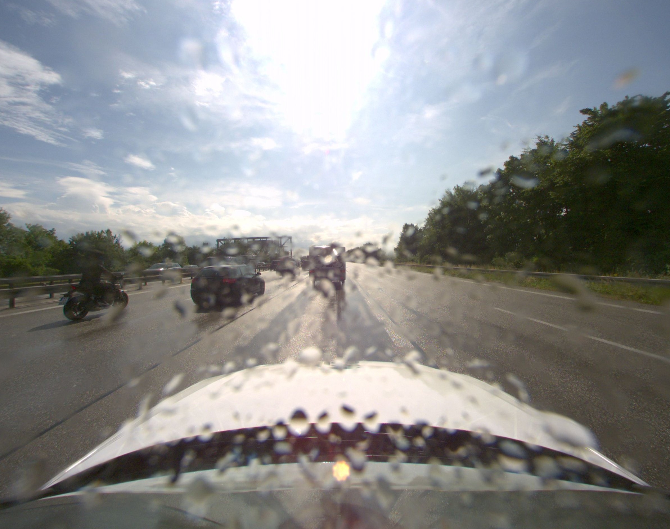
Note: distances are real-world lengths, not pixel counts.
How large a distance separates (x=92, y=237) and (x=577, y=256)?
56.0m

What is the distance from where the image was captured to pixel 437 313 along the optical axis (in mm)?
7527

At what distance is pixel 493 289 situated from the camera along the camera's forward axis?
13182 mm

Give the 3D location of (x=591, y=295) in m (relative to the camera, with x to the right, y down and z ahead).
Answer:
(10.01, 1.20, 10.80)

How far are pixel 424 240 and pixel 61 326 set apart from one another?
145ft

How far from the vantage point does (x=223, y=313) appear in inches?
316

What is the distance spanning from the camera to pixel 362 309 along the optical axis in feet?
27.2

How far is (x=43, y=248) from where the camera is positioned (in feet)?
137

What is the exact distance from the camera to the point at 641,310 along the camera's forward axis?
7.70 m

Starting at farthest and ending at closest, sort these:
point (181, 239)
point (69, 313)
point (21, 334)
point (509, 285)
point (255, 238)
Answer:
point (255, 238)
point (181, 239)
point (509, 285)
point (69, 313)
point (21, 334)

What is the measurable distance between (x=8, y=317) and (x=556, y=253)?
2557cm

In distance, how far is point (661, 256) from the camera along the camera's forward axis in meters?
11.1

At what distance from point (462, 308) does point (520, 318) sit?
61.8 inches

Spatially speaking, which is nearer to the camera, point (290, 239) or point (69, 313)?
point (69, 313)

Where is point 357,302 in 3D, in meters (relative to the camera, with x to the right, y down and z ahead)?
(0.81, 1.35, 9.83)

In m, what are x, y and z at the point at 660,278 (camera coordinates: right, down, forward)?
(12.33, 0.50, 10.46)

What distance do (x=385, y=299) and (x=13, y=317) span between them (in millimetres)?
11497

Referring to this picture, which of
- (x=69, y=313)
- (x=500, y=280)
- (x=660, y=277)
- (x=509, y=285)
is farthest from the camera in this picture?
(x=500, y=280)

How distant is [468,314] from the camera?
23.8ft

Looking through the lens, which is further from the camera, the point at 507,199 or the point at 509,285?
the point at 507,199

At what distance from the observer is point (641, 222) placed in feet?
40.5

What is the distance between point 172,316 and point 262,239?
6844 cm

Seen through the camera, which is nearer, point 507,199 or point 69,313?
point 69,313
